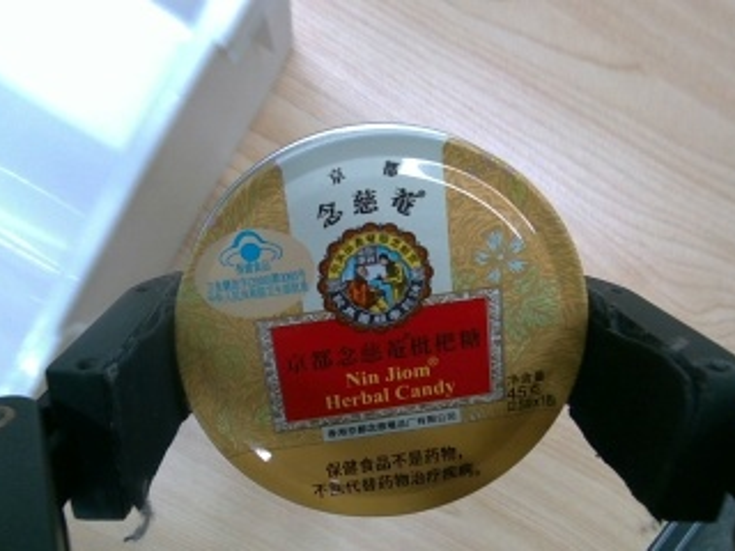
**Question:** How much distance separates the camera from pixel <106, 63> (mm)? Roughly is fine.
**Answer:** 210

**Question:** Measured from the camera, is the round gold metal candy tin located at <377, 315> farther than pixel <67, 99>? Reply YES or NO.
**Answer:** NO.

